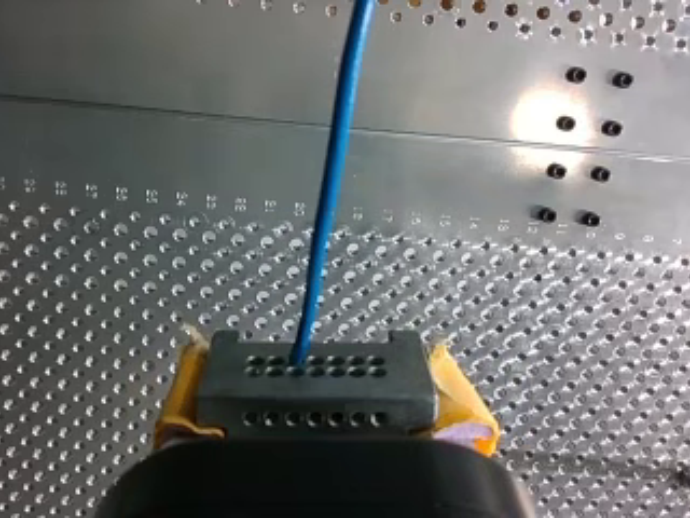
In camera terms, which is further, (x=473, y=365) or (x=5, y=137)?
(x=473, y=365)

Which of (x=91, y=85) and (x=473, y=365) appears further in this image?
(x=473, y=365)

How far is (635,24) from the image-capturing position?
42.2 centimetres

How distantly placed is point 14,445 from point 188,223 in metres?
0.222

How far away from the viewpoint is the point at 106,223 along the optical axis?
433 millimetres

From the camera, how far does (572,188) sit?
1.473 ft

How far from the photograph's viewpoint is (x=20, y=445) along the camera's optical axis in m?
0.475

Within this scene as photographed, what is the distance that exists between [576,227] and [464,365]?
124mm

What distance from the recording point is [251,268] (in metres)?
0.449

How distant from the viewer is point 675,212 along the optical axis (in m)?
0.458

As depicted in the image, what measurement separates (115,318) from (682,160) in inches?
15.77

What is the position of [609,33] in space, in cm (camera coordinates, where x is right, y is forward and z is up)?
(16.4, 42.2, 14.0)

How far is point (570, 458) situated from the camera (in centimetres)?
50.9

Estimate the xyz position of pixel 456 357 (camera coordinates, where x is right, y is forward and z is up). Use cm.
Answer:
(8.1, 47.8, -7.2)

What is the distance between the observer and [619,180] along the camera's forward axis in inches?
17.68

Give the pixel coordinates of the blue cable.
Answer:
(328, 195)

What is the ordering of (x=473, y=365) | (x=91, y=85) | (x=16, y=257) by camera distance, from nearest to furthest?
(x=91, y=85) → (x=16, y=257) → (x=473, y=365)

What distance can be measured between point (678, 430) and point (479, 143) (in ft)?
0.898
